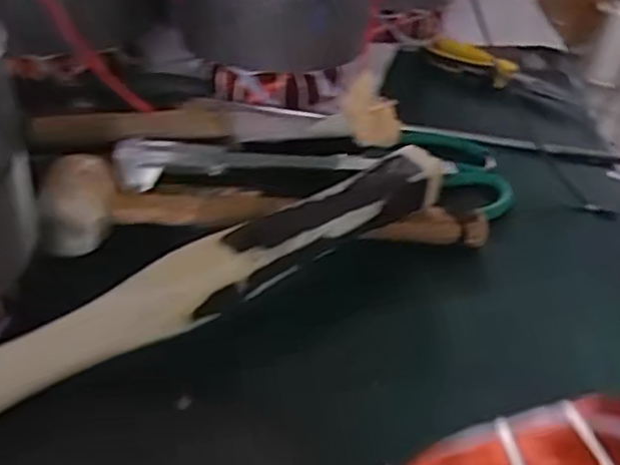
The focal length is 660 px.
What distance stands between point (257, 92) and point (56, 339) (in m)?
0.301

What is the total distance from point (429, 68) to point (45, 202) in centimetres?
40.1

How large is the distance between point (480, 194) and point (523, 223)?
0.035m

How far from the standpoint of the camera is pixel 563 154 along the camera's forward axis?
20.63 inches

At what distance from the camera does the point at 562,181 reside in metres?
0.484

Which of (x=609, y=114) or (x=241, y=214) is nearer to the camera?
(x=241, y=214)

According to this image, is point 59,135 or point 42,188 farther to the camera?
point 59,135

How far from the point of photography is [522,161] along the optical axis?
0.501 metres

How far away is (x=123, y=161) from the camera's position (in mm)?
407

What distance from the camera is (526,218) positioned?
1.446 feet

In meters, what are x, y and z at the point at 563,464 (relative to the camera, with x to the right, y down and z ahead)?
(0.047, 0.043, 0.121)

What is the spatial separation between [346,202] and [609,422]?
239 millimetres

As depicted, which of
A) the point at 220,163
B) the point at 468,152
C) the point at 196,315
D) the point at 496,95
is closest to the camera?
the point at 196,315

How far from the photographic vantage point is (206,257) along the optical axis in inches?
12.59

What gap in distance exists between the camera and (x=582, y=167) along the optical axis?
1.672 feet

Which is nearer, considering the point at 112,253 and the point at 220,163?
the point at 112,253

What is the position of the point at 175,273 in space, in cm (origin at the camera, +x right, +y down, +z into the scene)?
(-6.3, 1.9, 31.1)

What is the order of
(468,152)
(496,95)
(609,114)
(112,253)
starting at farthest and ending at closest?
(609,114) → (496,95) → (468,152) → (112,253)

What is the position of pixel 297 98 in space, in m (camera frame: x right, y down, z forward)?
(-0.010, -0.111, 0.544)

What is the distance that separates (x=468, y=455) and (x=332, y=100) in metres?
0.459

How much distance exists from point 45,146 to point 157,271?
16.4 cm

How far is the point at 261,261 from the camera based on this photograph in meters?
0.325

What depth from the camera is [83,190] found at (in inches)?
14.21
